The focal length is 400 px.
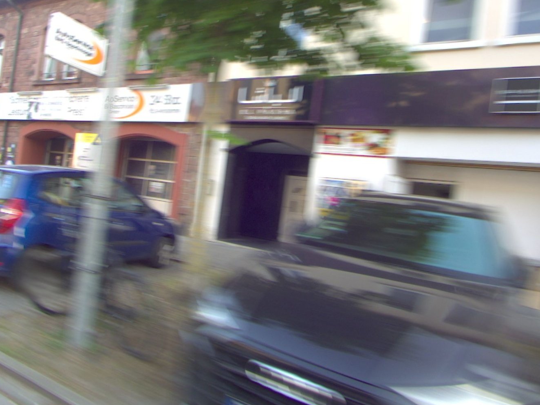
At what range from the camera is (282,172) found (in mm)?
11964

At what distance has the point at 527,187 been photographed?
26.3 feet

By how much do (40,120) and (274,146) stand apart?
8.93 m

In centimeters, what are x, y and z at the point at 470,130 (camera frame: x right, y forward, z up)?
(369, 781, 128)

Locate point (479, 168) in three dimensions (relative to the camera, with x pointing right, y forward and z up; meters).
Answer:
(4.14, 8.39, 0.65)

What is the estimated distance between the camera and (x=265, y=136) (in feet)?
31.7

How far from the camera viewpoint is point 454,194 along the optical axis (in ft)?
33.7

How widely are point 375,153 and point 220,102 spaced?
15.4 feet

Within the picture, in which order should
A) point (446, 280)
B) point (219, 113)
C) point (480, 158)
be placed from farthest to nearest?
point (480, 158), point (219, 113), point (446, 280)

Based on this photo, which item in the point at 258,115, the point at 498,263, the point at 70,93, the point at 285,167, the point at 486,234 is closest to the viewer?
the point at 498,263

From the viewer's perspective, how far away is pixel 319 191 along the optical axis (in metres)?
8.76

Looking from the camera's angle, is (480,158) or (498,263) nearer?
(498,263)

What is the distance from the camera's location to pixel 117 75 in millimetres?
3425

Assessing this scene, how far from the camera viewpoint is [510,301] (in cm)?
260

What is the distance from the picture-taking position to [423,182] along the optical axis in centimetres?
893

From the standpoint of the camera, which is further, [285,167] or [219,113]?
[285,167]

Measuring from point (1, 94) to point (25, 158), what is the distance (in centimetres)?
311

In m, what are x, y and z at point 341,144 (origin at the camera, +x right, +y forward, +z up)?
(1.52, 8.86, 1.22)

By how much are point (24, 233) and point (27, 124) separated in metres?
12.1

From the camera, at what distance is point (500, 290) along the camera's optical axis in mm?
2719

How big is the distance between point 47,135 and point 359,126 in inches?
468

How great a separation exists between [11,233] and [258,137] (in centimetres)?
626

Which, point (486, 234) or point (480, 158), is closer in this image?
point (486, 234)
